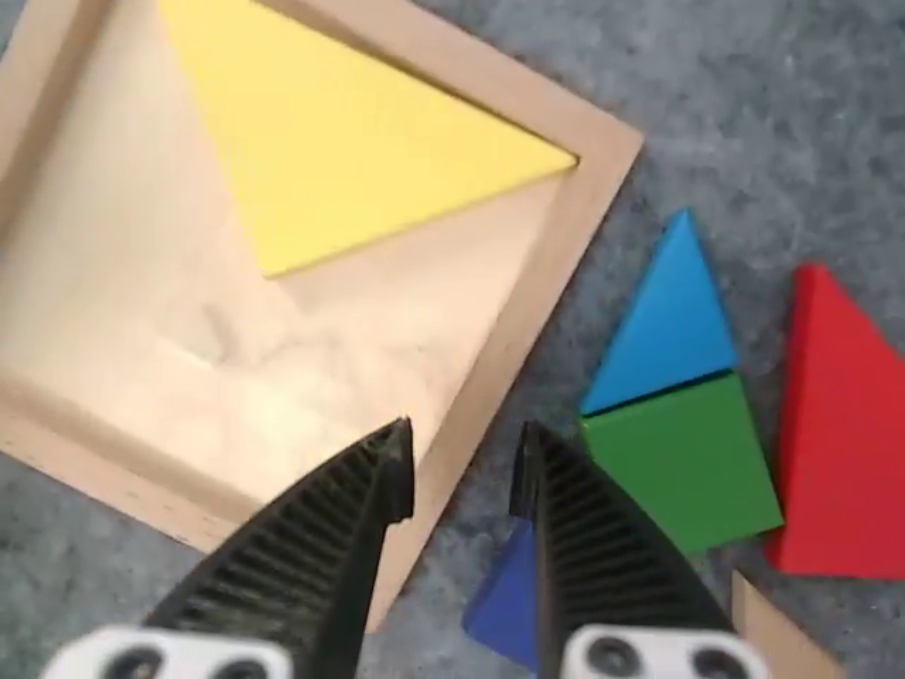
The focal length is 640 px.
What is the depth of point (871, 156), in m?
0.135
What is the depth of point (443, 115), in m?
0.130
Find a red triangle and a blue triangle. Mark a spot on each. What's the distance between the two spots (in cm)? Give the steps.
Red triangle: pixel (842, 426), depth ≈ 13.5 cm
Blue triangle: pixel (665, 318), depth ≈ 13.3 cm
Gap in the image plane ≈ 4.4 cm
Depth gap = 13.5 - 13.3 = 0.2 cm
Distance = √(gap in the image plane² + depth gap²) = √(4.4² + 0.2²) = 4.4 cm
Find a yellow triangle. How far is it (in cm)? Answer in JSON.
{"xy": [341, 149], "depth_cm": 13.1}
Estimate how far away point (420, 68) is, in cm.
13.1
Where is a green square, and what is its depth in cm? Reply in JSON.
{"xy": [686, 459], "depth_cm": 13.7}
